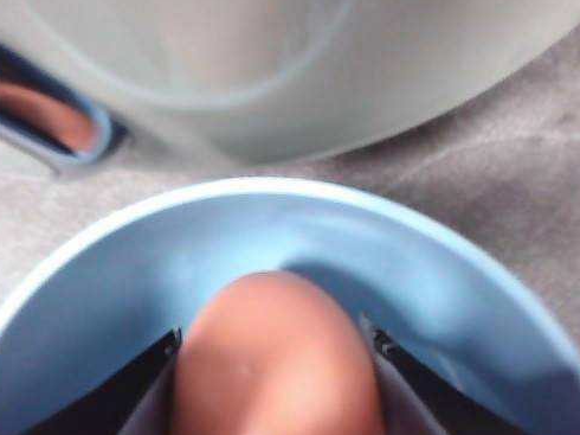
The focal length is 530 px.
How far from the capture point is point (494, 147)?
5.64 inches

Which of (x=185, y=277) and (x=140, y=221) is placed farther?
(x=185, y=277)

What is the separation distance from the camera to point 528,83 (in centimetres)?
14.4

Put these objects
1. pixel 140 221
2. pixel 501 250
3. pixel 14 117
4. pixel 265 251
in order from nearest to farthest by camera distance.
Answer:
pixel 14 117
pixel 140 221
pixel 265 251
pixel 501 250

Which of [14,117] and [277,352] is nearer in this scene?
[14,117]

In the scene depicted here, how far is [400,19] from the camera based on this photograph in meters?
0.091

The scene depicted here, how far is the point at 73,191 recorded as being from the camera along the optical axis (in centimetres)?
15.7

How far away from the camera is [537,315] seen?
8.6 centimetres

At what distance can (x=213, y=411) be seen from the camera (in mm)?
94

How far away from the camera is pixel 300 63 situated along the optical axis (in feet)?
0.289

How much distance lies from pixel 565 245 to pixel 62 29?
0.126 metres

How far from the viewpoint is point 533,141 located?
0.142 metres

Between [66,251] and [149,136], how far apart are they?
0.027m

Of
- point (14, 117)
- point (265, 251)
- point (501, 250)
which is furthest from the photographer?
point (501, 250)

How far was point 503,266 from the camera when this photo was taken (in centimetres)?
14.1

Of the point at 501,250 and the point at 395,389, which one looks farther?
the point at 501,250

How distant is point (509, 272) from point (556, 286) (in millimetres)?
12

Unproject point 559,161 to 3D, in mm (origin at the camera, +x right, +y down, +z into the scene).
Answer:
(70, -14, 141)

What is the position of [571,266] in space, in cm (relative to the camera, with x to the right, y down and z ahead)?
(7.2, 1.2, 13.8)

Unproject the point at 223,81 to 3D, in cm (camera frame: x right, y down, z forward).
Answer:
(-1.0, -2.1, 8.3)

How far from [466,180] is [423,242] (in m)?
0.056

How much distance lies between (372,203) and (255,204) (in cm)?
2.1
